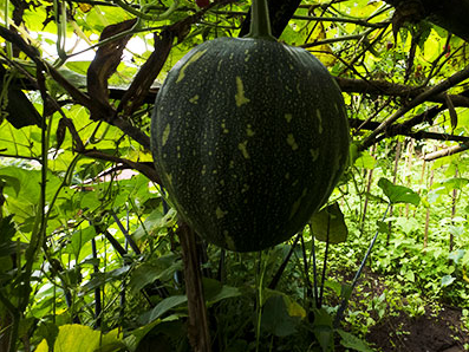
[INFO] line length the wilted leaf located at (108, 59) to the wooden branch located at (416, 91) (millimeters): 679
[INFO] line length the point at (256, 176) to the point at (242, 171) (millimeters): 16
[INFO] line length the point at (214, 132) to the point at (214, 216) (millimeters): 94
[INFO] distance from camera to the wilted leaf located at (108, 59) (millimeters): 589
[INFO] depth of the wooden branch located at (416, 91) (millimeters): 987
